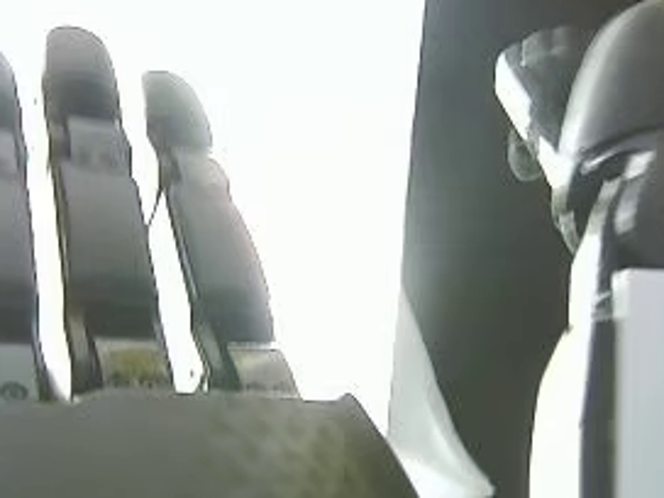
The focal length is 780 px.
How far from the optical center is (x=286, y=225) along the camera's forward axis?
21.21 inches

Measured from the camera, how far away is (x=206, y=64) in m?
0.47

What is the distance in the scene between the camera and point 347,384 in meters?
0.62

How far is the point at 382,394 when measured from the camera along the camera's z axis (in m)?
0.65

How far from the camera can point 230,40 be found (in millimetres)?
472

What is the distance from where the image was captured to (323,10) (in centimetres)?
50.2

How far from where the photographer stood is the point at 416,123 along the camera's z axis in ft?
1.92

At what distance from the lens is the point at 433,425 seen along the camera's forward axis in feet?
2.42
